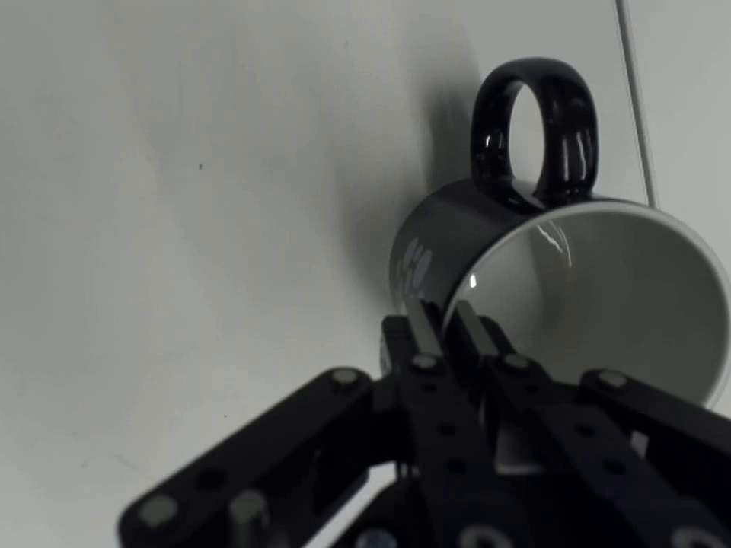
**Question:** Need the camera-distance difference: the surface at (207, 351) minus the glossy black handle located at (569, 134).
**Answer:** approx. 0.083 meters

**Question:** Give me the direct distance from the glossy black handle located at (569, 134) to the surface at (154, 255).
**Answer:** approx. 0.169 meters

**Question:** What's the camera's distance to the black cup located at (623, 282)?
**Answer:** approx. 0.212 meters

